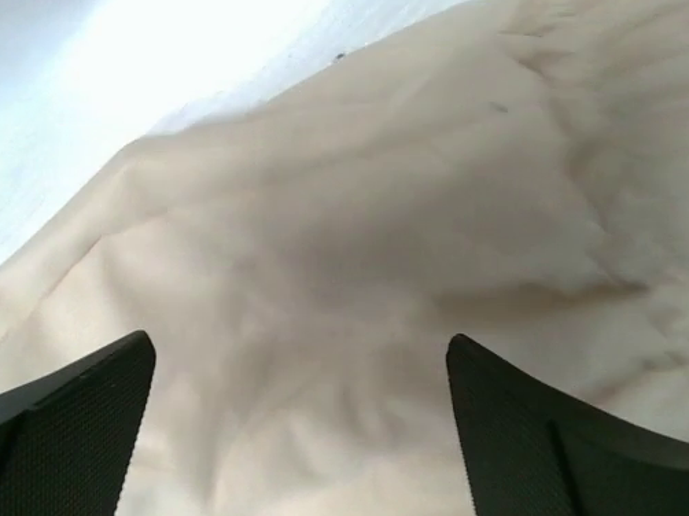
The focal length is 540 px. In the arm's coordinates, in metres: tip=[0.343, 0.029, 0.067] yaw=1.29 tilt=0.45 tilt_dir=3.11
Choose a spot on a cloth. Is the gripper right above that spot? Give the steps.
Cloth: at (363, 292)
Where the gripper would land: (322, 265)
Offset right in the picture ≈ 0.016 m
Offset up in the picture ≈ -0.011 m
Picture right, in the arm's axes = (cos(yaw), sin(yaw)) = (cos(1.29), sin(1.29)) = (0.277, 0.961)
Picture up, in the arm's axes = (-sin(yaw), cos(yaw)) = (-0.961, 0.277)
Move = offset right * picture right + offset up * picture up = 0.016 * (0.277, 0.961) + (-0.011) * (-0.961, 0.277) = (0.015, 0.012) m
Goal = tip + move = (0.343, 0.029) + (0.015, 0.012) = (0.358, 0.041) m
Length of the move = sqrt(0.015^2 + 0.012^2) = 0.019 m
Lined up (within 0.02 m)? 0.019 < 0.02, so yes
